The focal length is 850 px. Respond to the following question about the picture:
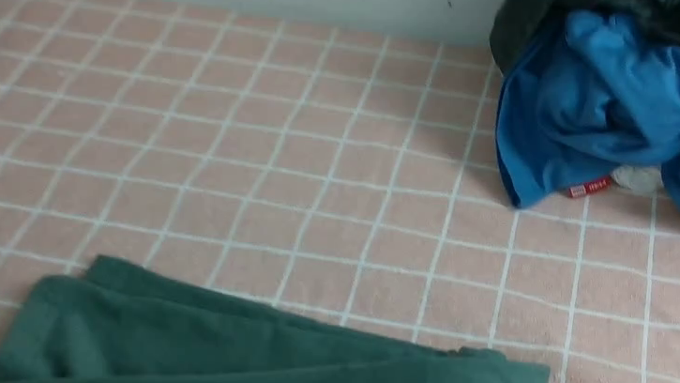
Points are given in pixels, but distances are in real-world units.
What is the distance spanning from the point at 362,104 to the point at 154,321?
257 mm

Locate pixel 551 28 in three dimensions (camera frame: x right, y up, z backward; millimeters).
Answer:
(146, 113, -583)

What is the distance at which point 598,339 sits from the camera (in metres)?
0.521

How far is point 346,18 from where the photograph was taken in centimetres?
78.3

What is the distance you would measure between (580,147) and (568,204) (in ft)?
0.171

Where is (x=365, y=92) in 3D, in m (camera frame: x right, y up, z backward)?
(0.021, 0.082, -0.714)

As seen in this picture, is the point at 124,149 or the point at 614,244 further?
the point at 124,149

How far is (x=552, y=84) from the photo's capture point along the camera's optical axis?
1.884 feet

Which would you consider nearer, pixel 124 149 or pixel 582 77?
pixel 582 77

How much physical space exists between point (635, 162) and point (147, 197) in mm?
354

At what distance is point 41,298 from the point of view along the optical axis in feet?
1.840

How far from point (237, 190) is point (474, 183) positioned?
0.176m

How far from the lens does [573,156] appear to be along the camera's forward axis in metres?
0.595

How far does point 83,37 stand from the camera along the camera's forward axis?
2.640 ft

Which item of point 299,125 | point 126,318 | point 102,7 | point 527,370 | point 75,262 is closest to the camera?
point 527,370

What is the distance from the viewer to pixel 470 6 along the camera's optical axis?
73.1 cm

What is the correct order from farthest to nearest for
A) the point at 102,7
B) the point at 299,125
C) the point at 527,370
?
1. the point at 102,7
2. the point at 299,125
3. the point at 527,370

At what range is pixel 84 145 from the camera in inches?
27.50

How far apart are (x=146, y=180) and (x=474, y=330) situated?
0.280 metres

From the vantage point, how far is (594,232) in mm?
587

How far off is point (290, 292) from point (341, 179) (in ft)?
0.367

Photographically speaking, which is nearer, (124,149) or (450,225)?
(450,225)

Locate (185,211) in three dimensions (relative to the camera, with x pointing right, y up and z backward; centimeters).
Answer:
(-11.1, -1.5, -63.3)
